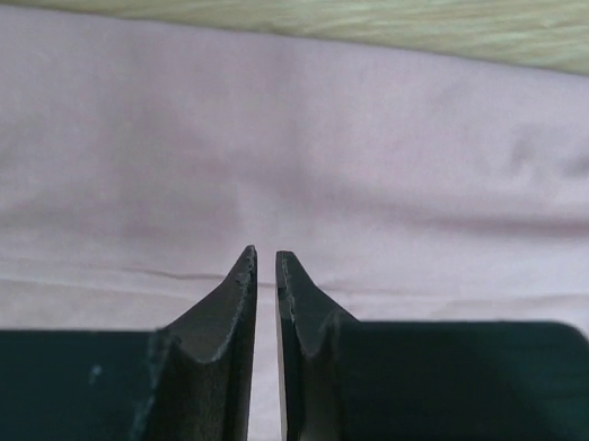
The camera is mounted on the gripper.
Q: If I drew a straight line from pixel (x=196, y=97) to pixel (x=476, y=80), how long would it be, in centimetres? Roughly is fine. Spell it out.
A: twelve centimetres
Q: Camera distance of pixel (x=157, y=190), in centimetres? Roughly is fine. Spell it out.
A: nineteen centimetres
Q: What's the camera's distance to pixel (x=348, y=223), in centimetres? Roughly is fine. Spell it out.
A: twenty centimetres
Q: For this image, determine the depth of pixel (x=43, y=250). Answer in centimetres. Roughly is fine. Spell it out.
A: nineteen centimetres
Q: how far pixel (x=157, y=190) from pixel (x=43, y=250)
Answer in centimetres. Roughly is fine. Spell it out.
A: six centimetres
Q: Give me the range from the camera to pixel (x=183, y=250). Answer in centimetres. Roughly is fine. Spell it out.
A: twenty centimetres
